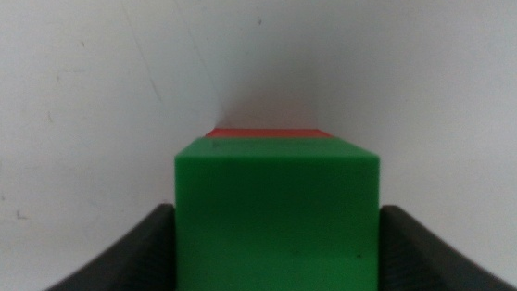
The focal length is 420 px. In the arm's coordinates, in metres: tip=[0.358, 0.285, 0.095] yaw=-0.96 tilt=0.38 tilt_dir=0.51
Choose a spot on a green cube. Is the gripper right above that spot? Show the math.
Green cube: at (278, 212)
Spot straight below the gripper: (271, 243)
Gap right in the image: about 0.000 m
Gap up in the image: about 0.011 m
Image right, in the arm's axes = (cos(yaw), sin(yaw)) = (cos(-0.96), sin(-0.96)) = (0.574, -0.819)
Image up, in the arm's axes = (-sin(yaw), cos(yaw)) = (0.819, 0.574)
Move = gap right * image right + gap up * image up = 0.000 * (0.574, -0.819) + 0.011 * (0.819, 0.574) = (0.009, 0.006) m
Target = tip + move = (0.358, 0.285) + (0.009, 0.006) = (0.367, 0.291) m
Distance to move = sqrt(0.009^2 + 0.006^2) = 0.011 m
Lined up (within 0.02 m)? 0.011 < 0.02, so yes
